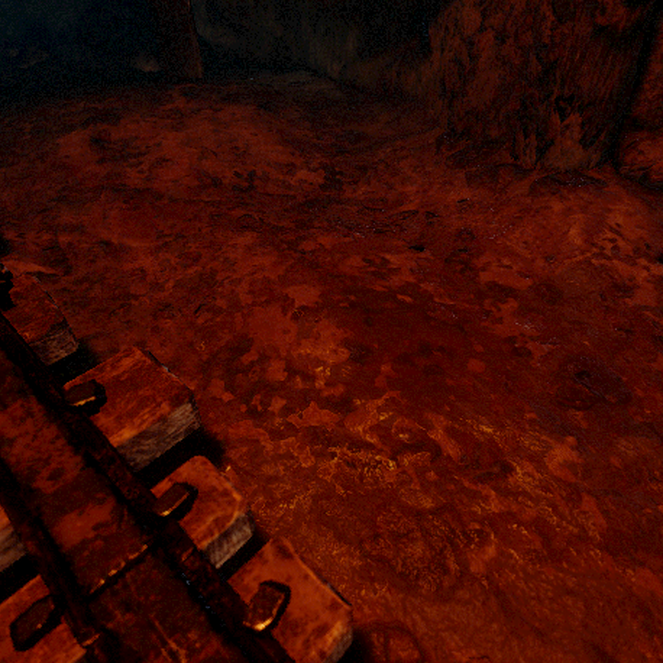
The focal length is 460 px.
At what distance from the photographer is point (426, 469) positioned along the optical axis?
0.92 metres

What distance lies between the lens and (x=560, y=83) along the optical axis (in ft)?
4.83

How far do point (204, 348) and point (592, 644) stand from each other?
1.06m

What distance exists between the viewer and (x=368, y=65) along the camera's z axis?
2746mm

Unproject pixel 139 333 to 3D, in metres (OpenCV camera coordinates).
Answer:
(-0.58, 0.01, 1.39)

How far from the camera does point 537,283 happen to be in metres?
1.34

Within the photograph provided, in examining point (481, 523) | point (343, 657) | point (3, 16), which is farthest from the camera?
point (3, 16)

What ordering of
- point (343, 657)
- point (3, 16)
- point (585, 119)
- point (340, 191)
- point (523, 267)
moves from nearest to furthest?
point (343, 657), point (523, 267), point (585, 119), point (340, 191), point (3, 16)

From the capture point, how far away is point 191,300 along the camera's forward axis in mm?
1478

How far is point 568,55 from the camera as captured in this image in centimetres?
142

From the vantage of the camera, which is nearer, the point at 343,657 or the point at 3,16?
the point at 343,657

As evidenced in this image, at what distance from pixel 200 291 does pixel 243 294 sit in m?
0.18

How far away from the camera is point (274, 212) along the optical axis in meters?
1.86

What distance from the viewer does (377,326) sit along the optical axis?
4.00ft

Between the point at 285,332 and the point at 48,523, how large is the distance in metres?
0.77

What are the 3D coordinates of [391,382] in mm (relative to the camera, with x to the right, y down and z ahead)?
(139, 119, 1074)

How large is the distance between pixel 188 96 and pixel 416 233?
5.78ft

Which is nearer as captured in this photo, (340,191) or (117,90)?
(340,191)

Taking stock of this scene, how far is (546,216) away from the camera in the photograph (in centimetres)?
149

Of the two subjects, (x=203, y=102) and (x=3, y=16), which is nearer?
(x=203, y=102)

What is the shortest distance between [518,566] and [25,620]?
0.73 metres

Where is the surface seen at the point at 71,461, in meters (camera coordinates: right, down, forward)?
(-0.34, 0.17, 0.61)

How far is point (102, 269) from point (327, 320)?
94 cm
